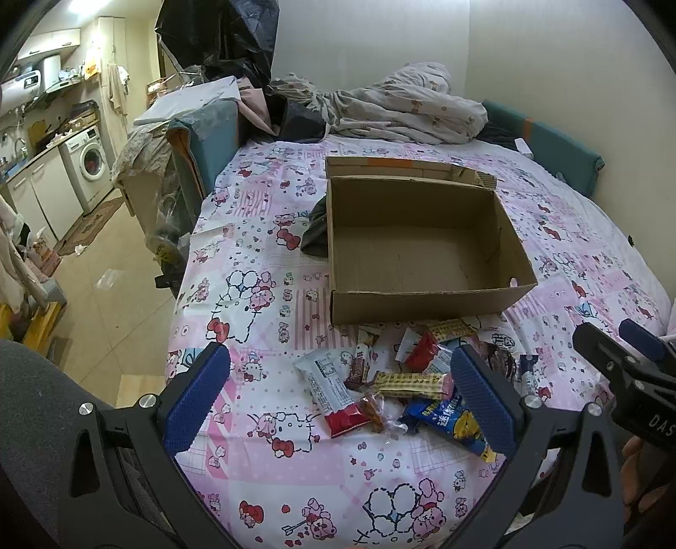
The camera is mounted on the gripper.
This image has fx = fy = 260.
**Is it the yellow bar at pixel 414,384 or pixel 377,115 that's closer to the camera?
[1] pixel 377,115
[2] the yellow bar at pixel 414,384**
2

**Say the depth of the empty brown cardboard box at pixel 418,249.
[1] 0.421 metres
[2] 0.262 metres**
1

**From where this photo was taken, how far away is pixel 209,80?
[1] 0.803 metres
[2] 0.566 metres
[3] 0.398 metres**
1

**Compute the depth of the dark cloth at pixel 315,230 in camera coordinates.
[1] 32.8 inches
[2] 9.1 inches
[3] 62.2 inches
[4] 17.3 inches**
4

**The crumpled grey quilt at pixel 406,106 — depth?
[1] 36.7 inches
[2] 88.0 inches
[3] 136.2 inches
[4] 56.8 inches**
1

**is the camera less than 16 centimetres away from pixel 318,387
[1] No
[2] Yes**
1

